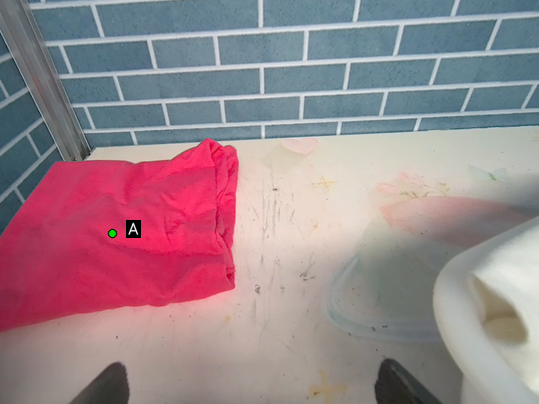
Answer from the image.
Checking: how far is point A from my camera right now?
25.0 cm
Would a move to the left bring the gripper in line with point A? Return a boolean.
true
